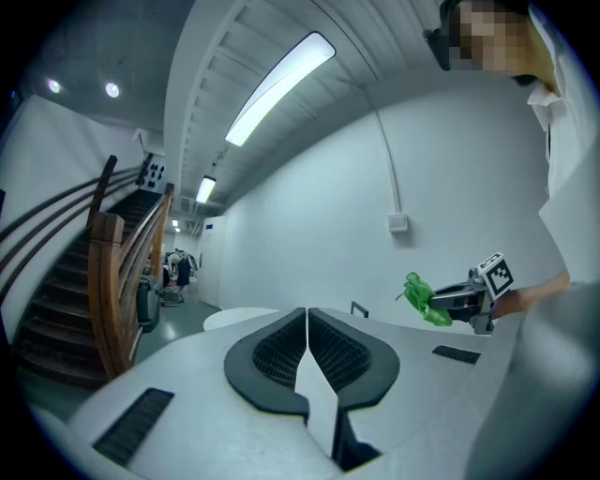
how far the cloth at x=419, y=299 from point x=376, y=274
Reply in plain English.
Estimated: 43.1 cm.

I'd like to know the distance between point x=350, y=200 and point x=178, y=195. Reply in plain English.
About 352.8 cm apart.

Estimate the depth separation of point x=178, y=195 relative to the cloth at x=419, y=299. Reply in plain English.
Depth difference is 222.9 cm.

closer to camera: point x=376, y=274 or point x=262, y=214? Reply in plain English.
It's point x=376, y=274.

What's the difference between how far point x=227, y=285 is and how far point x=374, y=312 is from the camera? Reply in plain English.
About 155.7 cm further away.

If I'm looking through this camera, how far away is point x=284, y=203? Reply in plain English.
Somewhere near 130.8 cm.

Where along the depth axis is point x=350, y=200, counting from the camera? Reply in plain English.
Close to 82.4 cm.

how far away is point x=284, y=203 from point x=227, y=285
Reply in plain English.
It's about 179.5 cm.

